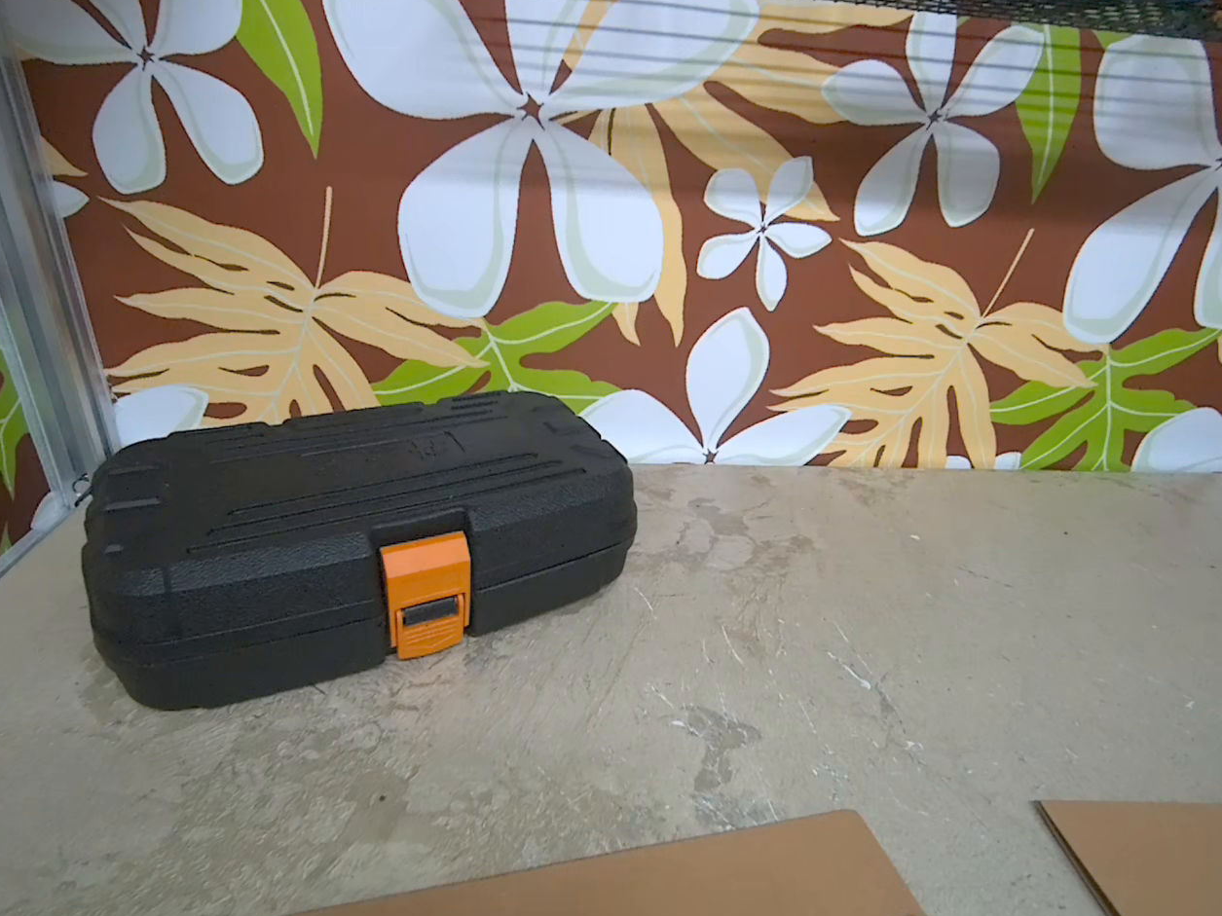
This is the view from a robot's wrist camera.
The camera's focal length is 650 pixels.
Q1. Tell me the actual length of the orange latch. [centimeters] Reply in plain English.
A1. Lengthwise, the orange latch comes in at around 5 cm.

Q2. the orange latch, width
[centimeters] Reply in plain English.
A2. The span of the orange latch from edge to edge is 4 cm.

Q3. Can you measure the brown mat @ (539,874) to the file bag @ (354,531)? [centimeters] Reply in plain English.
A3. Going straight from the brown mat to the file bag covers 14 cm.

